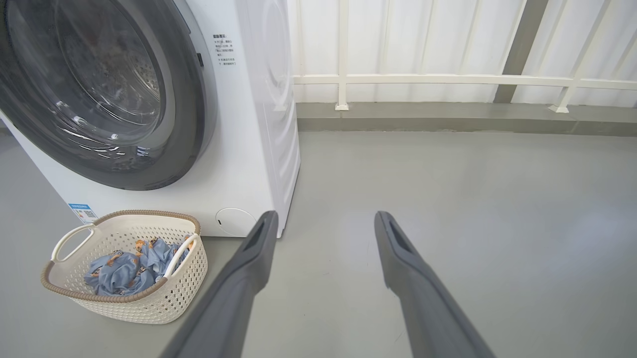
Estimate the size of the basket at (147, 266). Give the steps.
True span ≈ 30.9 cm
Endpoints: (51, 258), (206, 271)
Span in the image = √((206 − 51)² + (271 − 258)²) = 156 px
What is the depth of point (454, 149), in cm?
105.9
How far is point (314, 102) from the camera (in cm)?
139.9
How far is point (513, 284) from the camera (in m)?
0.540
